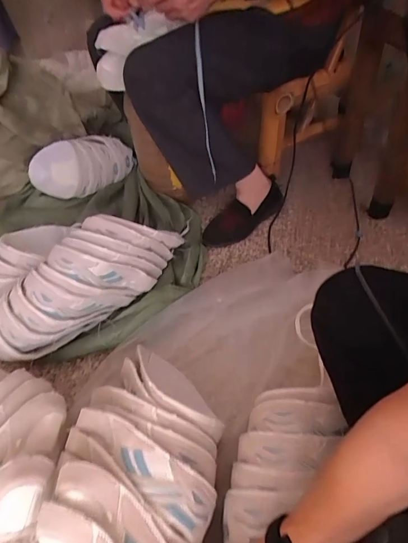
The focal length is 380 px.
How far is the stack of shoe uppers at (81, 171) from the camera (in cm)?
107.0
